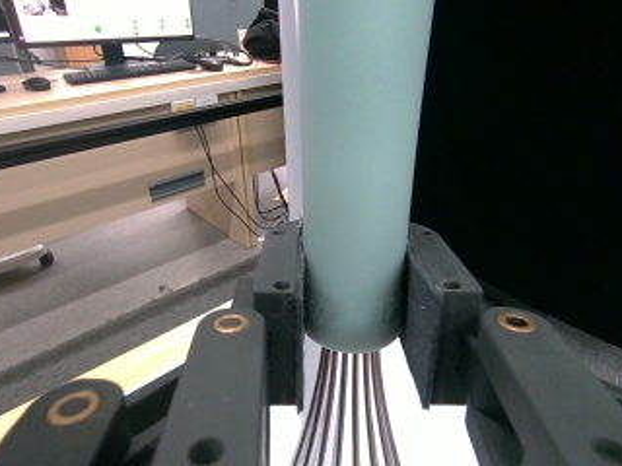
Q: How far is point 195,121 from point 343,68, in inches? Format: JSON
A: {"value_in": 43.6}
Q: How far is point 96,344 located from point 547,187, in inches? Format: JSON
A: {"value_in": 52.0}
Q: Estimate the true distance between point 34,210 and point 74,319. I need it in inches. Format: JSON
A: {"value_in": 16.2}
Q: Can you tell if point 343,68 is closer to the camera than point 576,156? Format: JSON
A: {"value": true}
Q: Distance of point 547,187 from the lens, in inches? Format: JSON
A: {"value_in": 29.8}
